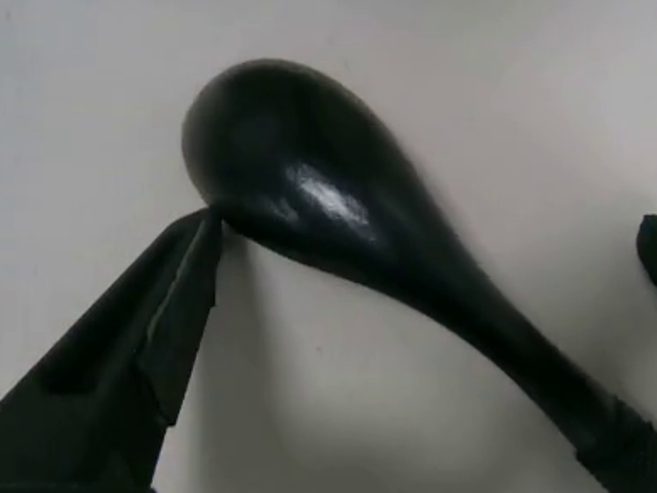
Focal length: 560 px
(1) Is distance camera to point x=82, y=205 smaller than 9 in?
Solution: yes
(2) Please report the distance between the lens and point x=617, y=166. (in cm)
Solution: roughly 13.2 cm
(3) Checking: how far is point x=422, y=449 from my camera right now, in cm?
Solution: roughly 12.8 cm
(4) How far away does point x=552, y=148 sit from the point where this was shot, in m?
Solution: roughly 0.134 m
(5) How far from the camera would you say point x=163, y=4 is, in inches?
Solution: roughly 5.5 in
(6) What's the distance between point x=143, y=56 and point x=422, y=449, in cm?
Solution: roughly 11.5 cm
